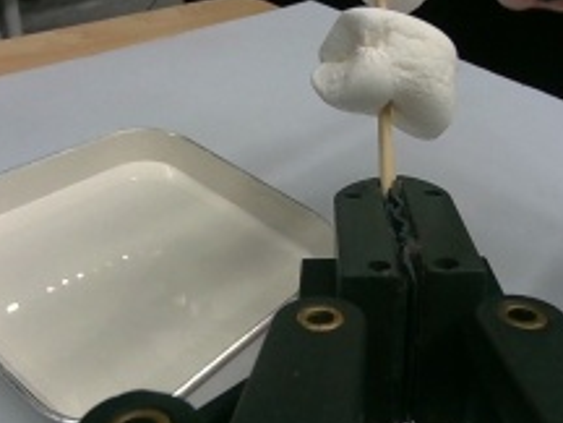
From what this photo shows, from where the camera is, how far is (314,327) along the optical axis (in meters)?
0.072

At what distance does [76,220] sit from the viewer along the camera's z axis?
11.19 inches

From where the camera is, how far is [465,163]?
0.383 m

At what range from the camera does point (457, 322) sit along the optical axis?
0.254 feet

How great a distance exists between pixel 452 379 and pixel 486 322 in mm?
13

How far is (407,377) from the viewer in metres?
0.081

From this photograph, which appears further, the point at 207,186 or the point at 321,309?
the point at 207,186

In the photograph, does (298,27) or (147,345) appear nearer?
(147,345)

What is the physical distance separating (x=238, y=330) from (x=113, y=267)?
6.6cm

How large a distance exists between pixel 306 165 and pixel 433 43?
240mm

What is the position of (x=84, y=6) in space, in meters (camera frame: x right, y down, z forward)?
(-0.676, -0.709, 2.007)

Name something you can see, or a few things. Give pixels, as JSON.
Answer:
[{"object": "thin wooden skewer", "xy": [381, 152]}]

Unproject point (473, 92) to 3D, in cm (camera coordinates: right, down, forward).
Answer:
(16.8, -10.4, 48.2)

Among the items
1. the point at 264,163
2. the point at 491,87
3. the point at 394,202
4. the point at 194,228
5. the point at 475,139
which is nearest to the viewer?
the point at 394,202

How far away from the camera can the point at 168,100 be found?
0.396 meters

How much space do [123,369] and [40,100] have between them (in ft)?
0.733

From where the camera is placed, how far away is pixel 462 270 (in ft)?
0.251

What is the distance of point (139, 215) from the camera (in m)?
0.293
